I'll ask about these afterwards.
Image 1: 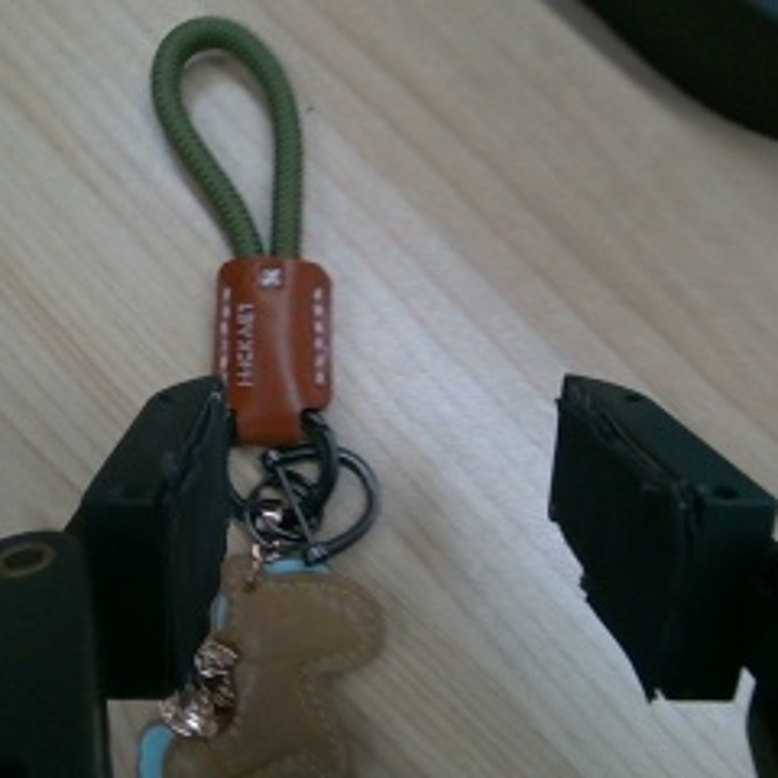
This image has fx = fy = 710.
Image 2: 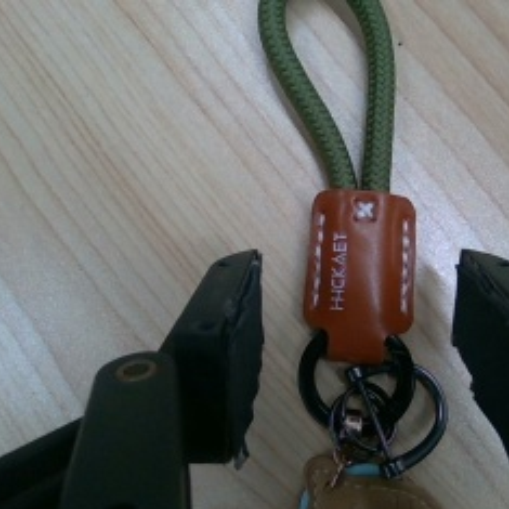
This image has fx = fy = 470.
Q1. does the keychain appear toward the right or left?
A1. right

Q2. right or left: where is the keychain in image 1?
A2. left

